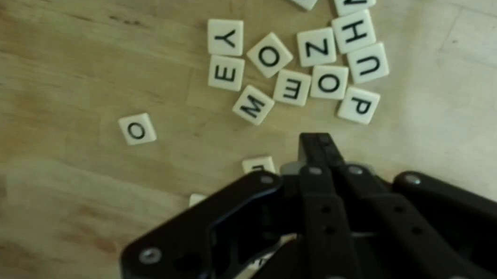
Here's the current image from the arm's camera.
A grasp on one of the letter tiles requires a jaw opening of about 2 centimetres.
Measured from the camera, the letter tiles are 18 centimetres away.
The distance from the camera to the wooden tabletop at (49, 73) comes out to 21 centimetres.
